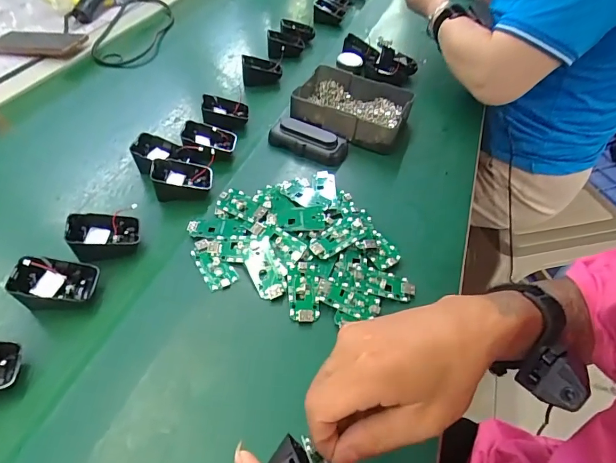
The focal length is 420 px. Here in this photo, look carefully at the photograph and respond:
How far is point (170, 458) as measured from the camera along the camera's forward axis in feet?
1.035

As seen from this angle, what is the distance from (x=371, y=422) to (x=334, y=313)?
6.60 inches

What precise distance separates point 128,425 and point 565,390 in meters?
0.322

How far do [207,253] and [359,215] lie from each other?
178 mm

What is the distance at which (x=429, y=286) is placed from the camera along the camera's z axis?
439 mm

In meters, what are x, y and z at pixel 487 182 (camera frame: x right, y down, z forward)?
(0.340, -0.093, 0.791)

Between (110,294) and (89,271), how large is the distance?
0.101 feet

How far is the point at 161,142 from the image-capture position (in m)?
0.546

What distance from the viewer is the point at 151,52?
82.2cm

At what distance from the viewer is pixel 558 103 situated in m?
0.685

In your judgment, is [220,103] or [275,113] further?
[275,113]

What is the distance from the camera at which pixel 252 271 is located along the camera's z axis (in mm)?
431

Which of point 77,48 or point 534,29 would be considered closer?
point 534,29

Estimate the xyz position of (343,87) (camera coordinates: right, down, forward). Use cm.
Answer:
(5.7, -23.0, 66.6)

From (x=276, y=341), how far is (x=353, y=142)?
328mm

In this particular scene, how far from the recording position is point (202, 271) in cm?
43.1

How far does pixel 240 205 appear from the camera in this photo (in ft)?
1.582

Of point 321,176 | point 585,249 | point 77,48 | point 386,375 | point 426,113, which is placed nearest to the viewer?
point 386,375

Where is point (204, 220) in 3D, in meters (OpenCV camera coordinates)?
(-0.118, -0.013, 0.476)

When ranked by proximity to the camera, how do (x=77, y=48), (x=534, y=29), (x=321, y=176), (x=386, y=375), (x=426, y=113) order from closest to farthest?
(x=386, y=375) → (x=321, y=176) → (x=534, y=29) → (x=426, y=113) → (x=77, y=48)

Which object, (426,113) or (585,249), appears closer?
(426,113)

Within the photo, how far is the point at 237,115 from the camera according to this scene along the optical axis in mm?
622

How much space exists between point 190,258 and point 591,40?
1.996 feet
